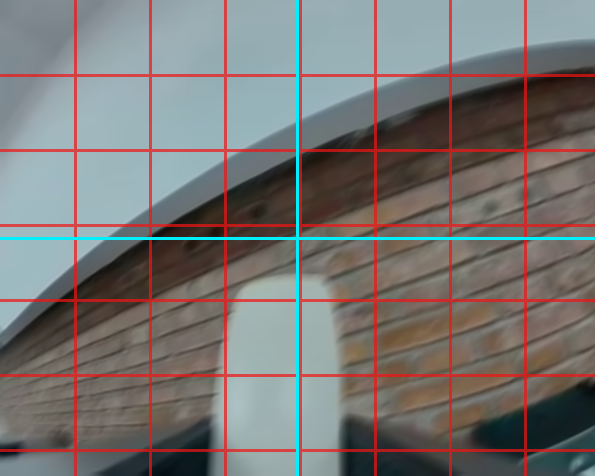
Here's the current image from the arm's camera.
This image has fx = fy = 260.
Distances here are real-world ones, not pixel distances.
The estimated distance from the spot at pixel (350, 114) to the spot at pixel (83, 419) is 50 inches.
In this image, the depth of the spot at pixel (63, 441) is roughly 4 inches.
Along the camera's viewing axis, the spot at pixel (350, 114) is 19 inches out.
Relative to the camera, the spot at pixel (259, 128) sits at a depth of 19 inches.
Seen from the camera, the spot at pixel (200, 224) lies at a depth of 26 inches.
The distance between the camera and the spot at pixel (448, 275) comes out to 18 inches.
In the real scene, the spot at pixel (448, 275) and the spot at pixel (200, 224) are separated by 23 inches, point to point.
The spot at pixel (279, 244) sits 23 inches from the camera.
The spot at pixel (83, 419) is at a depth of 26 inches.
